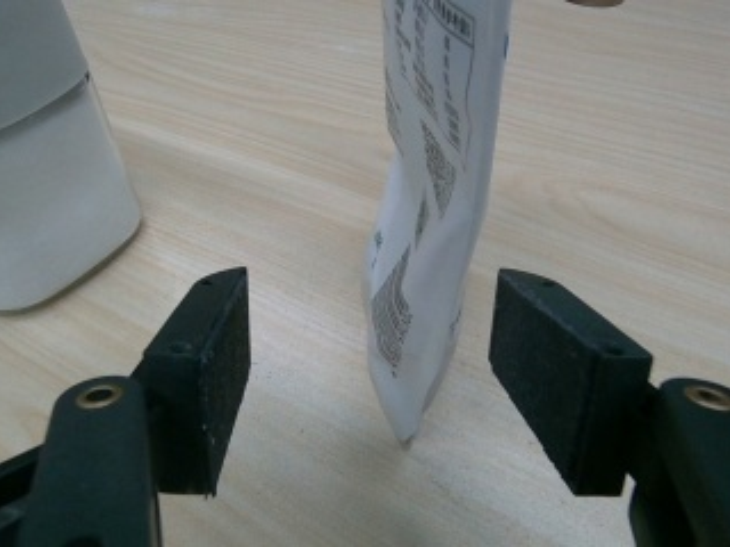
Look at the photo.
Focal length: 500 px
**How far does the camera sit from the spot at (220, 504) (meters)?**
The depth is 0.132 m.

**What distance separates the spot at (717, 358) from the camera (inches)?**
Roughly 6.8 in.

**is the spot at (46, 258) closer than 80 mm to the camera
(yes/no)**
no

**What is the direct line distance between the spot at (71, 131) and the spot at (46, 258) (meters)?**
Best guess: 0.045 m.

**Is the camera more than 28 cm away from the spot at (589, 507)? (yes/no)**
no

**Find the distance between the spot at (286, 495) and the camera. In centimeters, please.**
13.5 cm from the camera.

